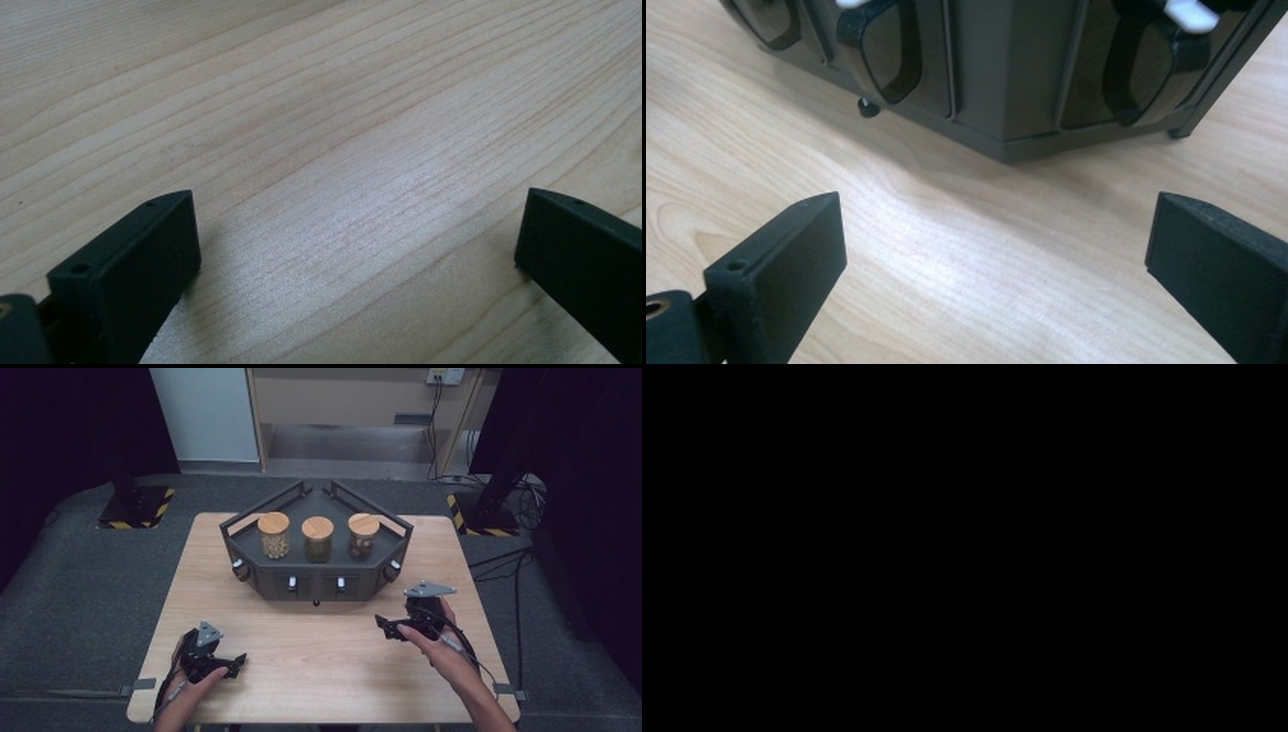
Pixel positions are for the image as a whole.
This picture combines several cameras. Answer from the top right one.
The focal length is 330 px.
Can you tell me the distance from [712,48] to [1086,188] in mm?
353

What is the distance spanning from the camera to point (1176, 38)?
0.116 m

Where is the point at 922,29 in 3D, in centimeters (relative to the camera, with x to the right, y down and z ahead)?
(-2.0, -6.9, 14.8)

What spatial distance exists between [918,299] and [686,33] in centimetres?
36.3

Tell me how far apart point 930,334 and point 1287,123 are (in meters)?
0.259

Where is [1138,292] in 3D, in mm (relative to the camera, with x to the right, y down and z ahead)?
(86, 55, 164)

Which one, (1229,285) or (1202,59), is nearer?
(1229,285)

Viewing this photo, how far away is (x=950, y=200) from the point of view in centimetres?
20.0

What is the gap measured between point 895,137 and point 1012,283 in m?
0.126

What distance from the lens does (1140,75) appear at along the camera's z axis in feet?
0.444

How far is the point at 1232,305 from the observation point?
0.224 ft

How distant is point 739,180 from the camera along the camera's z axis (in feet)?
0.713

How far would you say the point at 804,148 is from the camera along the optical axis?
0.229 m

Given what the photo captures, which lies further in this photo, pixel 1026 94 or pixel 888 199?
pixel 888 199

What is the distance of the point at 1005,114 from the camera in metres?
0.156

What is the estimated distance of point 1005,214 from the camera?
0.193 meters

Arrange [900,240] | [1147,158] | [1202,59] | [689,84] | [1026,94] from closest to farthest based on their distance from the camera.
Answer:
[1202,59]
[1026,94]
[900,240]
[1147,158]
[689,84]
